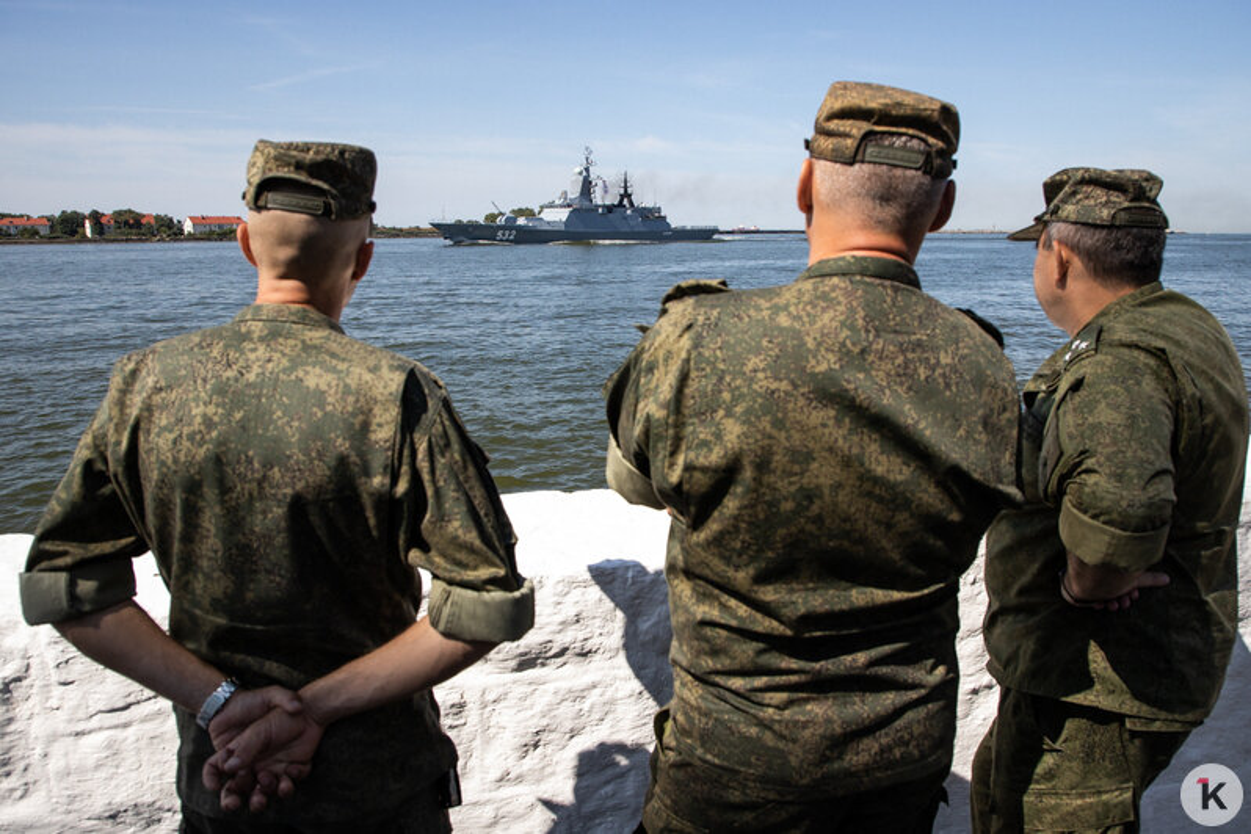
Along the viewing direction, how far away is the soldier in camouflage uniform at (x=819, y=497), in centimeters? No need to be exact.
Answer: That's 141 cm.
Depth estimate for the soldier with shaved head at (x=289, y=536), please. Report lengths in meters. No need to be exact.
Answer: Its depth is about 1.39 m.
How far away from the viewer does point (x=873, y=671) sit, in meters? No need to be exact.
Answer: Close to 1.45 m.
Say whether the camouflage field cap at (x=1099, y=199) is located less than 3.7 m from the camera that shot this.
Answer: yes
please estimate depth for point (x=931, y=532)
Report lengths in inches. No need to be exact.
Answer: That's 57 in.
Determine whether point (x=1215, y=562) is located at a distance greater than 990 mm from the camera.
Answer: yes
